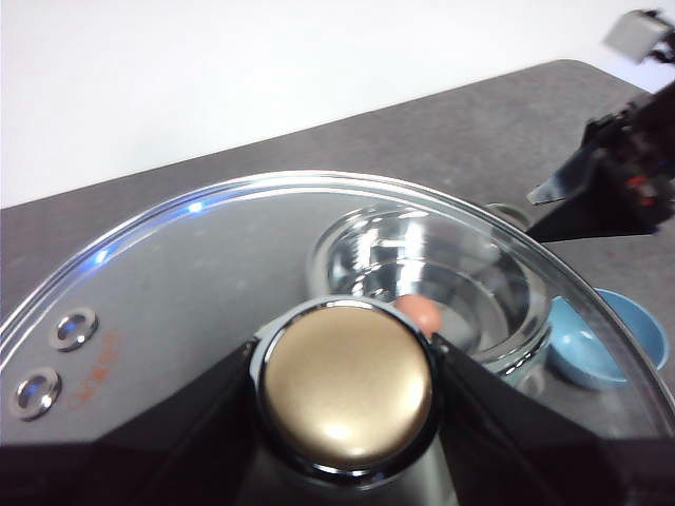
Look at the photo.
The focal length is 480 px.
- In this picture, how far from the camera is pixel <308, 115> in centimetres? Round it. Return JSON.
- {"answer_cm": 93}
- If I drew a straight line from pixel <308, 115> to pixel <367, 59>, how long would it be in centimetres? Round it. Return JSON.
- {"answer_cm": 15}
- What distance separates pixel <165, 460> from the camera in centimetres? Round it. Return JSON.
- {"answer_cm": 7}
- Compute the depth of pixel <385, 393> in camera coordinates. In centimetres, please. Round it. Return JSON.
- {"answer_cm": 10}
- With pixel <85, 289> as zero, what's the depth of pixel <12, 304> in centimetres? Round it. Return JSON.
- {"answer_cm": 47}
